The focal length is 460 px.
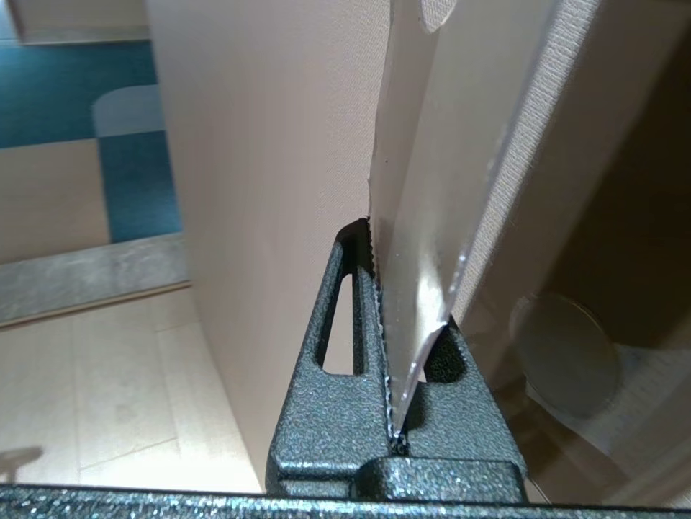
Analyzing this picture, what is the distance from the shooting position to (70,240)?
1369 millimetres

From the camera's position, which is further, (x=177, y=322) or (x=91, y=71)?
(x=91, y=71)

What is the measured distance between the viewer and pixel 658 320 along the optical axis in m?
0.102

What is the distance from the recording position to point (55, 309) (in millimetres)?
1182

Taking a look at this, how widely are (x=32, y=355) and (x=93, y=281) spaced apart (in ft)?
0.807

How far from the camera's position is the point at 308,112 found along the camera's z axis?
0.278 metres

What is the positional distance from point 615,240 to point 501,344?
0.054 meters

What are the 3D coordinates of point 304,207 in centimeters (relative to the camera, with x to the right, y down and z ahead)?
(-2.8, -3.6, 32.2)

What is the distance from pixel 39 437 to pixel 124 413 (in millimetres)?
174

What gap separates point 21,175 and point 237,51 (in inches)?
62.41

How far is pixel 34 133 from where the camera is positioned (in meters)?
1.771

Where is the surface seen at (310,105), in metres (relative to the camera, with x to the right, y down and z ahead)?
(-0.020, -0.090, 0.271)

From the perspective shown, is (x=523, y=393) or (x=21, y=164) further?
(x=21, y=164)

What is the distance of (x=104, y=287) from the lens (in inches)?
49.44

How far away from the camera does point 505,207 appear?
140 millimetres

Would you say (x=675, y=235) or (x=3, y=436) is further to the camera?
(x=3, y=436)

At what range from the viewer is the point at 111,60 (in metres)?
2.300
